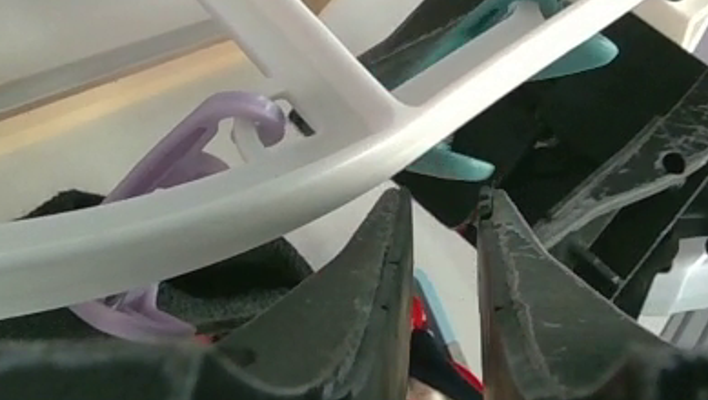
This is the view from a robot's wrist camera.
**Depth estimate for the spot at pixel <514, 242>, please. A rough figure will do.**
111 millimetres

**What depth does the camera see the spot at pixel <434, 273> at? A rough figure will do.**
722 millimetres

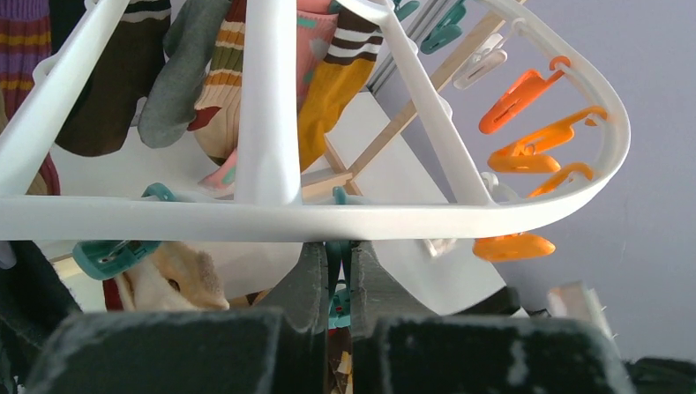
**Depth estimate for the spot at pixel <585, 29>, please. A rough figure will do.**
691 millimetres

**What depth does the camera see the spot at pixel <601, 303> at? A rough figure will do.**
815 millimetres

